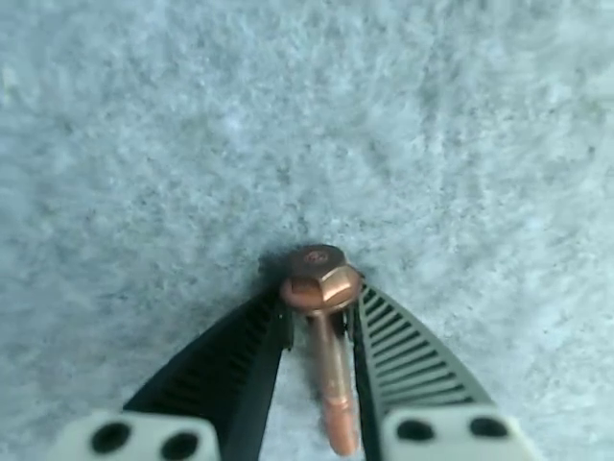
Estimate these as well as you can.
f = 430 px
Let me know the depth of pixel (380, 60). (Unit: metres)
Looks like 0.099 m.
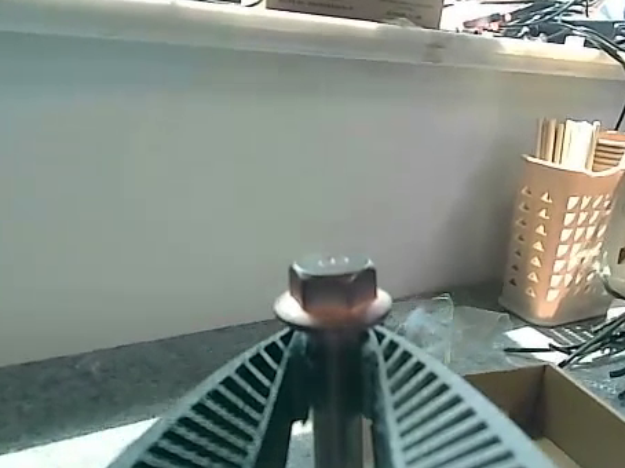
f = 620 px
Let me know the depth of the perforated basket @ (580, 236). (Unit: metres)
Looks like 0.622 m.
